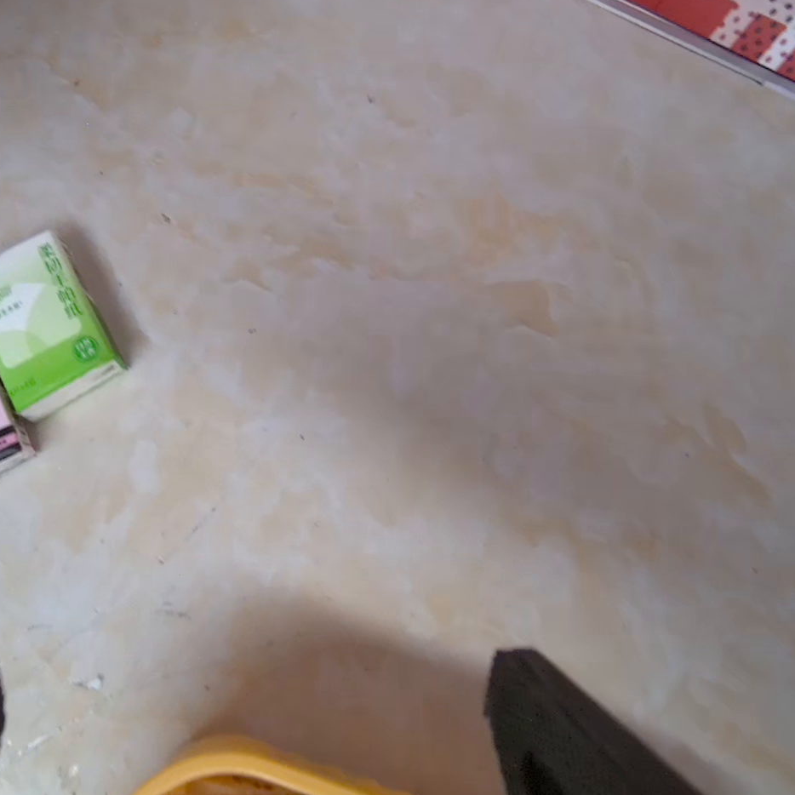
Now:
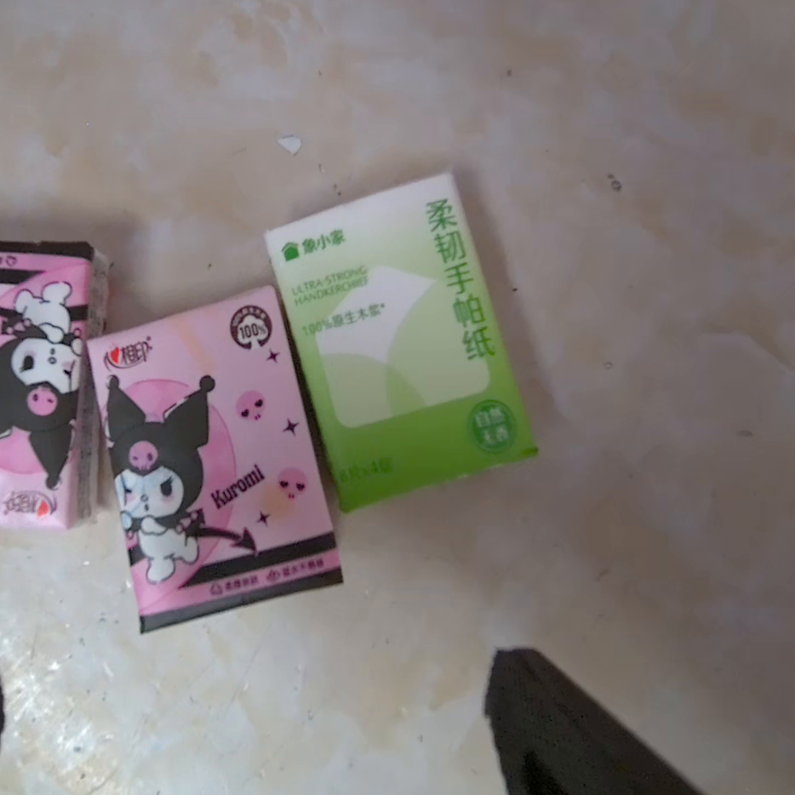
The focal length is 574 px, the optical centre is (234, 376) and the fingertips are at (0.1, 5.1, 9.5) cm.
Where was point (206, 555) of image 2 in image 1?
out of view
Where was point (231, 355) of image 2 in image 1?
out of view
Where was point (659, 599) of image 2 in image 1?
[221, 429]
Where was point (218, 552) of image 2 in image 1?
out of view
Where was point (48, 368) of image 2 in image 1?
out of view
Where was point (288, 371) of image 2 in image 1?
out of view
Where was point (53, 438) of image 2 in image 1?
out of view
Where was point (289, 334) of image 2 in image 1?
out of view
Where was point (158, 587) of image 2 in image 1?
out of view
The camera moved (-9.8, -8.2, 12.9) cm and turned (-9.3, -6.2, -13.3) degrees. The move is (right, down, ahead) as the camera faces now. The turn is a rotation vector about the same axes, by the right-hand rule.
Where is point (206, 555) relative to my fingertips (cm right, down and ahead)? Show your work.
Same point in image 1: out of view, so can't triangulate
Estimated depth ≈ 14.8 cm
Right of the camera ≈ -0.7 cm
Down from the camera ≈ 4.3 cm
From the fingertips = (right, down, depth) - fingertips = (-0.7, 4.3, 14.8) - (0.1, 5.1, 9.5) = (-0.8, -0.8, 5.3) cm
If I closed now, would that point be between the fingertips? no
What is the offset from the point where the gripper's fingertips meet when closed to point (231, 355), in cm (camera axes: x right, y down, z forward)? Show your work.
Same point in image 1: out of view, so can't triangulate
Estimated depth ≈ 15.5 cm
Right of the camera = (x - centre x) * depth / focal length = (231 - 234) * 15.5 / 574 = -0.1 cm
Down from the camera = (y - centre y) * depth / focal length = (355 - 376) * 15.5 / 574 = -0.6 cm
From the fingertips = (right, down, depth) - fingertips = (-0.1, -0.6, 15.5) - (0.1, 5.1, 9.5) = (-0.2, -5.7, 6.0) cm
If I closed now, would that point be between the fingertips? no
